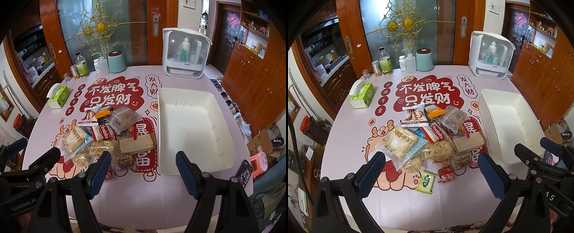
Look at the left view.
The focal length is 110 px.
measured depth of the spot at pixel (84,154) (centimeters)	31.6
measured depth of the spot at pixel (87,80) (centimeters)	63.3
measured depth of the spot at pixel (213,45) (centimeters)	197.9
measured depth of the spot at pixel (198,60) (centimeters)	49.2
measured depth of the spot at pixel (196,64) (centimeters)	50.5
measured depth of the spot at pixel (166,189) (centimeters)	27.7
